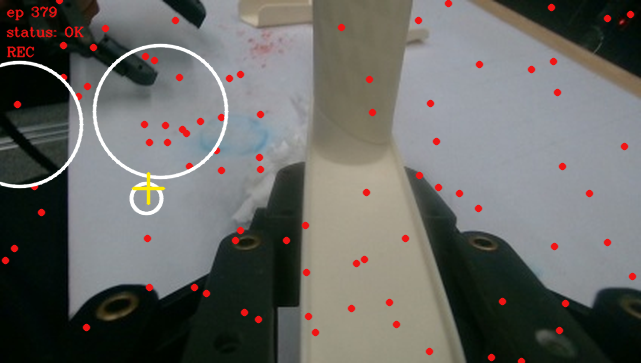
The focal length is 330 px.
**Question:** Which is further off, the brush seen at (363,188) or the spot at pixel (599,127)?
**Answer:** the spot at pixel (599,127)

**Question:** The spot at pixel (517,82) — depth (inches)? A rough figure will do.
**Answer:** around 13in

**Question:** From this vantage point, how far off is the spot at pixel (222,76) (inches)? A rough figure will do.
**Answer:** around 11in

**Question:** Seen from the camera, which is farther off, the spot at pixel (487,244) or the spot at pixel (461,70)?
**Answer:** the spot at pixel (461,70)

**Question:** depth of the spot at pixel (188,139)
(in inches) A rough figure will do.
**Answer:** around 9in

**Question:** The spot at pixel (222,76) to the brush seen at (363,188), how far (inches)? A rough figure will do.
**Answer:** around 10in

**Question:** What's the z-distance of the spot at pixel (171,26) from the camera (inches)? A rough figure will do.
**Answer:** around 13in

